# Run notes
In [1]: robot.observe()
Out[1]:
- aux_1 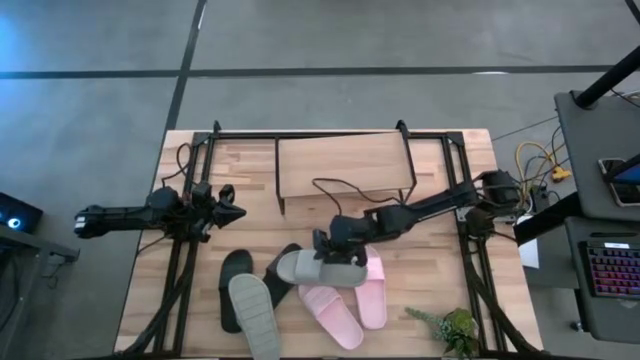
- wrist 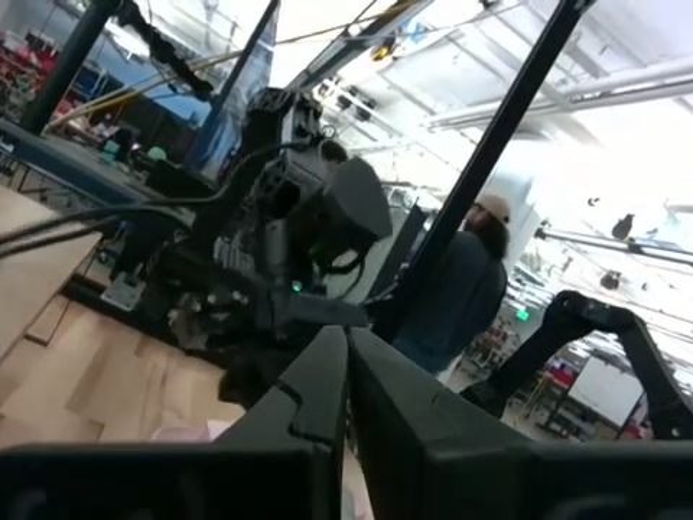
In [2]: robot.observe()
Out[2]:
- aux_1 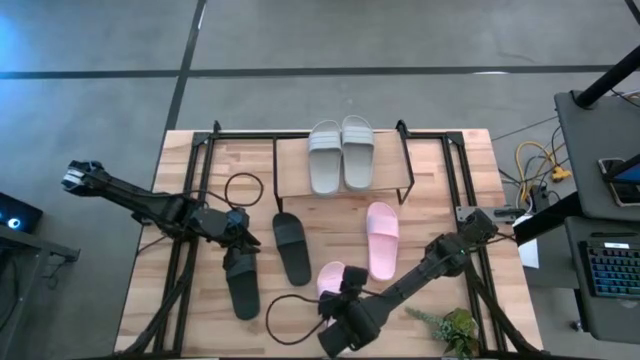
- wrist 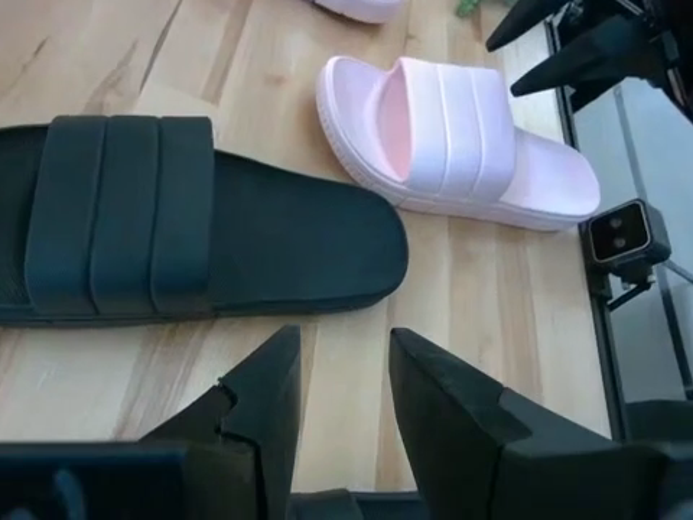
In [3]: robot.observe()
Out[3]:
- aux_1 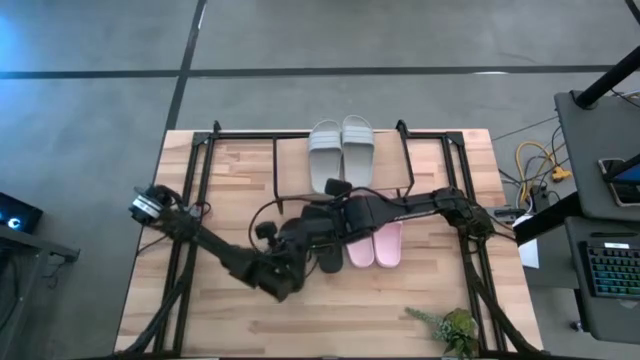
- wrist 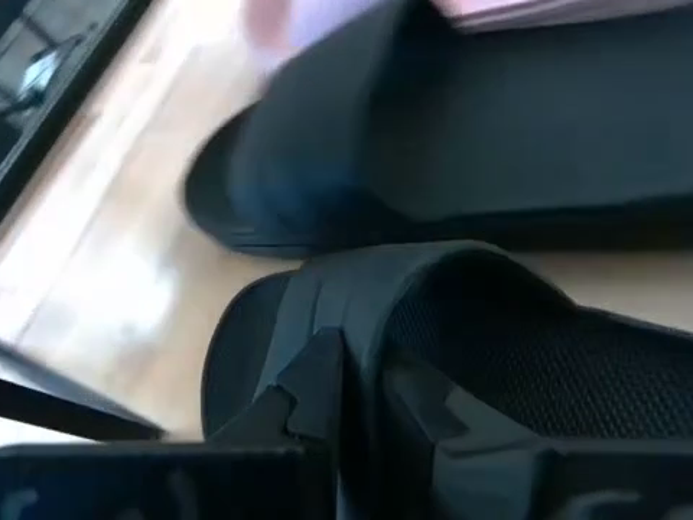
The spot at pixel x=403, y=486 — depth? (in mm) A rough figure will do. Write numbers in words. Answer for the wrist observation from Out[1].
sixty-seven millimetres

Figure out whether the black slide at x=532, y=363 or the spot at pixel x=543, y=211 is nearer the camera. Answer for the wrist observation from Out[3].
the black slide at x=532, y=363

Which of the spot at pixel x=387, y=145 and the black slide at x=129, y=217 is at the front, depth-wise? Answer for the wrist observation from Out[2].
the black slide at x=129, y=217

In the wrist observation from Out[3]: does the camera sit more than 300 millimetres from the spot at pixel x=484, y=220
no

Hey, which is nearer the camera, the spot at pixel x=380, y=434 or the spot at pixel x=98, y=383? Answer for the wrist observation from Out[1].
the spot at pixel x=380, y=434

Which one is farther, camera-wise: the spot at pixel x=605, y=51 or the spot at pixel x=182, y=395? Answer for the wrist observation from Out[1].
the spot at pixel x=605, y=51

